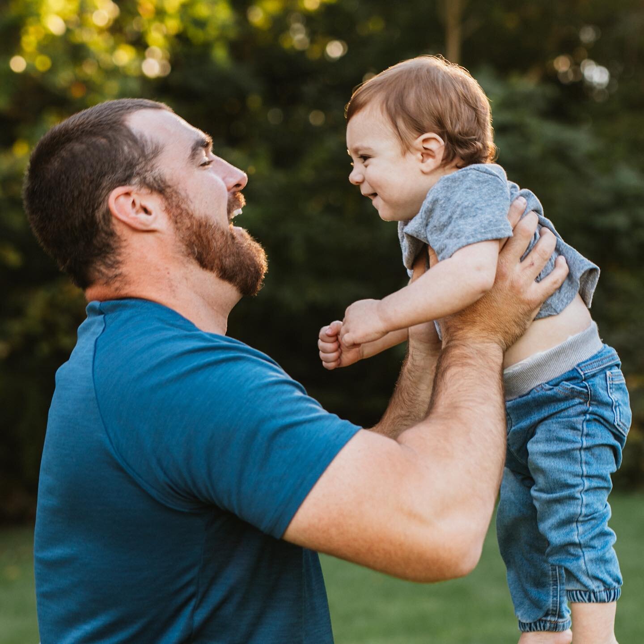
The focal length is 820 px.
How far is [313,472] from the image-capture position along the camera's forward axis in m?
1.49

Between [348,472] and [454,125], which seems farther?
[454,125]

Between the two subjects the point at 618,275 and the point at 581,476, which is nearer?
the point at 581,476

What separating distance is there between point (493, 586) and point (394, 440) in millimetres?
6365

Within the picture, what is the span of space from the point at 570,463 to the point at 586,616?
1.27ft

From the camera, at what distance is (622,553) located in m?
8.18

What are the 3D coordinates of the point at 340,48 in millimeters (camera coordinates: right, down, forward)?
(345, -5087, 15305)

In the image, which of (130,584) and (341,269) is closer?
(130,584)

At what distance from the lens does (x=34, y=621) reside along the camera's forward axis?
724 centimetres

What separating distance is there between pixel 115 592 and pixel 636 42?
15659mm

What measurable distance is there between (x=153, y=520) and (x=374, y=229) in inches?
445

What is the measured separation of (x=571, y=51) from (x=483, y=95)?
1480 centimetres

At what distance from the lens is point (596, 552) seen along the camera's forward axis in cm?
206

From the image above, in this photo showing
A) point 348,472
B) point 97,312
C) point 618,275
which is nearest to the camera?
point 348,472

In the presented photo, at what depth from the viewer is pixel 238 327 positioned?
1416cm

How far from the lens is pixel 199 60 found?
13.8m

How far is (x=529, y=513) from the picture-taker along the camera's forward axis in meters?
2.22

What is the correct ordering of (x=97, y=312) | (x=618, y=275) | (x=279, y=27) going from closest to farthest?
(x=97, y=312) → (x=618, y=275) → (x=279, y=27)

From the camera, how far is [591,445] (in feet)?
6.73

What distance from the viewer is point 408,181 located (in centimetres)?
221

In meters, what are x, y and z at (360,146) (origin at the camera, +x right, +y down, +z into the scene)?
(0.11, -0.48, 2.27)

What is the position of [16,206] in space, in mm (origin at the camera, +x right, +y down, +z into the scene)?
(-3530, -1330, 9500)

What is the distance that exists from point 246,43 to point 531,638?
1434cm
